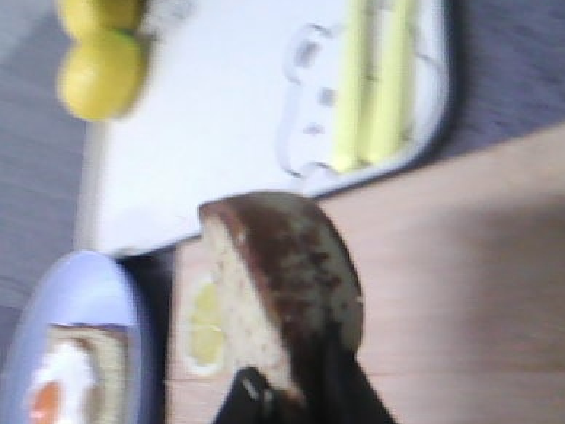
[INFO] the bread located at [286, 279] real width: 2.3 cm.
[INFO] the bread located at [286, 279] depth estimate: 10.9 cm.
